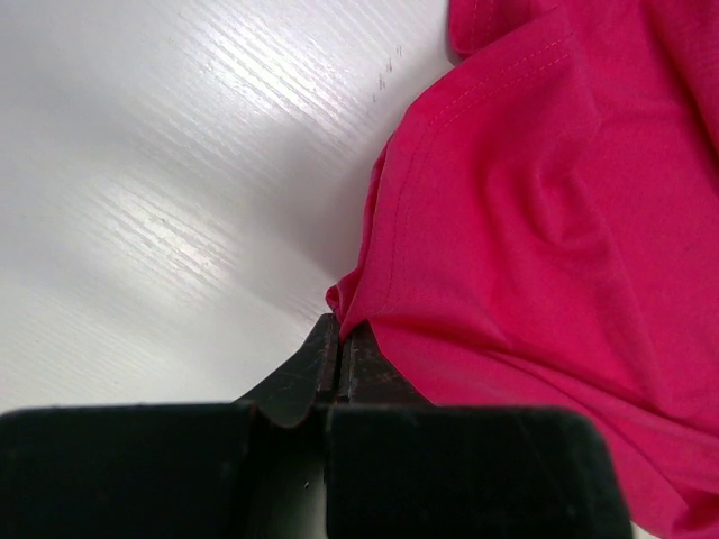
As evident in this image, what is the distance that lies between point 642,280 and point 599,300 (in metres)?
0.03

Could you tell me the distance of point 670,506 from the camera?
0.28m

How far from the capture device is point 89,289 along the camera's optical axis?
8.06 inches

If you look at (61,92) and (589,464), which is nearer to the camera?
(589,464)

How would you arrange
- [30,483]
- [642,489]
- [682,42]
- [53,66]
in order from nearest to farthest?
1. [30,483]
2. [53,66]
3. [682,42]
4. [642,489]

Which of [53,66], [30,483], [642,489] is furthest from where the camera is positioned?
[642,489]

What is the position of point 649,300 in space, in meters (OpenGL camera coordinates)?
(0.165, -0.014, -0.250)

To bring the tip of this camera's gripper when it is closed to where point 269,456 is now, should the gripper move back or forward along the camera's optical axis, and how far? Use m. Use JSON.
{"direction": "back", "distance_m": 0.103}

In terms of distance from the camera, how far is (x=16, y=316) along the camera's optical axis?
0.666 ft

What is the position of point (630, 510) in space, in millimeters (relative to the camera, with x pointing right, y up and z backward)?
(172, -151, -280)

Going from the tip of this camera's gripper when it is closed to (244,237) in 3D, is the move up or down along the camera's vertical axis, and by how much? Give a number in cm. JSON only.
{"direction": "up", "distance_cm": 3.4}

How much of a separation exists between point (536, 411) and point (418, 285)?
175mm

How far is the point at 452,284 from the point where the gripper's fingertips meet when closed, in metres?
0.08

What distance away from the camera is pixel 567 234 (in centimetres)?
22.3

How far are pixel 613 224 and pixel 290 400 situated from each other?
218 mm

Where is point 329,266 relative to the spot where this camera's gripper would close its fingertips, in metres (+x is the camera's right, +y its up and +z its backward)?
(-0.011, 0.021, -0.070)

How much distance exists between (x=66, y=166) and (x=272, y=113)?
0.301ft

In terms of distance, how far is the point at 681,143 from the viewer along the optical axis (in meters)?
0.23

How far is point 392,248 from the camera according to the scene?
0.663 ft

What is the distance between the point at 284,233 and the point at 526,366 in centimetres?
14.7

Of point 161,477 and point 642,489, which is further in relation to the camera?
point 642,489

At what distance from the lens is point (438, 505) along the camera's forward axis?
1.17 inches

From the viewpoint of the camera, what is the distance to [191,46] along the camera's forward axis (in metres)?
0.18

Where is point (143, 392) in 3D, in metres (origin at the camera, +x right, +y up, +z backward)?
(-0.112, -0.060, -0.223)

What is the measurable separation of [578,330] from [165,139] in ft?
0.75

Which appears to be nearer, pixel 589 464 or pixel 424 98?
pixel 589 464

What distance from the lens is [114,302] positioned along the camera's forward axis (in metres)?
0.21
